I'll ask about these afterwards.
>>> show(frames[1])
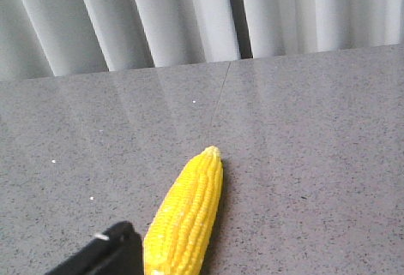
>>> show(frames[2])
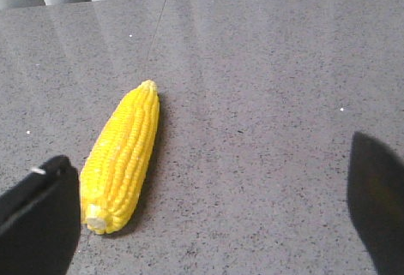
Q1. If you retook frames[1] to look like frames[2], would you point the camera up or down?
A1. Down.

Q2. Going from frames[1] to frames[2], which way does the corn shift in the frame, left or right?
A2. Left.

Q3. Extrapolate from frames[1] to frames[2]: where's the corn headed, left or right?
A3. Left.

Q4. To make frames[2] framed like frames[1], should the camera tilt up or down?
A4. Up.

